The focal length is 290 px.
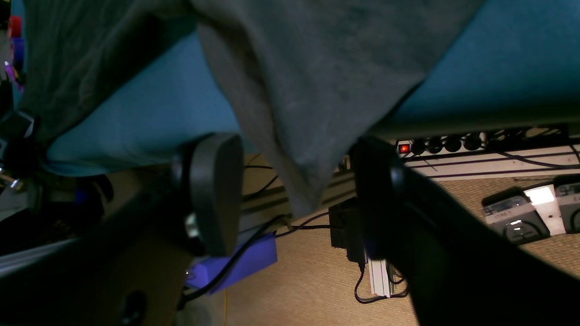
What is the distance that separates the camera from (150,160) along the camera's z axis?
0.966ft

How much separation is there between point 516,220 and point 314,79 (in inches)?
29.74

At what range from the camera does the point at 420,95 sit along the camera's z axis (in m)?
0.12

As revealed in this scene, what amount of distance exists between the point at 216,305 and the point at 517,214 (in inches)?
54.71

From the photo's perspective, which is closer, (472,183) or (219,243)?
(219,243)

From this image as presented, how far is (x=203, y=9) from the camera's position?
0.517 feet

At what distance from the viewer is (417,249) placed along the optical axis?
7.1cm

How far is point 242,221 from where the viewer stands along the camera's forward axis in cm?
41.3

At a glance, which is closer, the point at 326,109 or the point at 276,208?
the point at 326,109

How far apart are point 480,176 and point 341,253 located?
506 millimetres

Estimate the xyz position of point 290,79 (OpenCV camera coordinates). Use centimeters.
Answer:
(0.1, -3.8, 13.3)

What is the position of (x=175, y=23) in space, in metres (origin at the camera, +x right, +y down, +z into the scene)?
(-0.078, -0.095, 0.200)

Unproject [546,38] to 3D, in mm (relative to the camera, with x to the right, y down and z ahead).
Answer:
(81, -39, 89)

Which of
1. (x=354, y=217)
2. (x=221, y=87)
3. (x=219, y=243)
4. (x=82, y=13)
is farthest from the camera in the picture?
(x=354, y=217)

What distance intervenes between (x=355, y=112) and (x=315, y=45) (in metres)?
0.04

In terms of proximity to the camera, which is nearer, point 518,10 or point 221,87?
point 518,10

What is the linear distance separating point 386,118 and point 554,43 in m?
0.06

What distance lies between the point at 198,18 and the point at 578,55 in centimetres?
17.2

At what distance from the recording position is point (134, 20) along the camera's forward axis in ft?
0.66

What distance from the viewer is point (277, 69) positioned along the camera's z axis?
13.5cm

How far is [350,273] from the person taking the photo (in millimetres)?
980

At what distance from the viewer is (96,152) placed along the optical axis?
33.6cm

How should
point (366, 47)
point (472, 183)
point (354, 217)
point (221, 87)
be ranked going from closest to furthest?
point (366, 47), point (221, 87), point (472, 183), point (354, 217)
